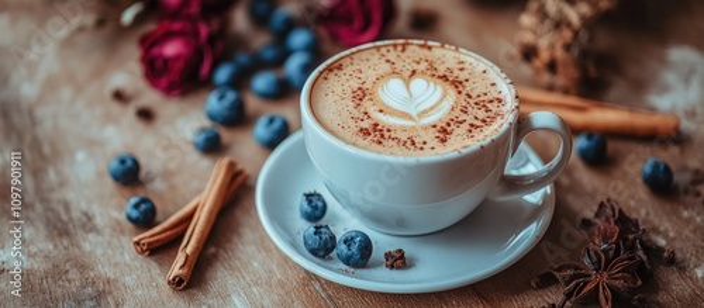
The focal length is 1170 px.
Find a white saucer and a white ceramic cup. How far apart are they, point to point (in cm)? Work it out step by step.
White saucer: at (423, 252), depth ≈ 54.8 cm
White ceramic cup: at (430, 175), depth ≈ 51.0 cm
Difference across the image ≈ 3.7 cm
Depth difference = 54.8 − 51.0 = 3.8 cm
Straight-line distance = √(difference across the image² + depth difference²) = √(3.7² + 3.8²) = 5.3 cm
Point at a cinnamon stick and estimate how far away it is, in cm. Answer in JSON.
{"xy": [599, 114], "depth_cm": 64.1}
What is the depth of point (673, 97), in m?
0.667
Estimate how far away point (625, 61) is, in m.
0.702
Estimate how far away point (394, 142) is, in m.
0.521
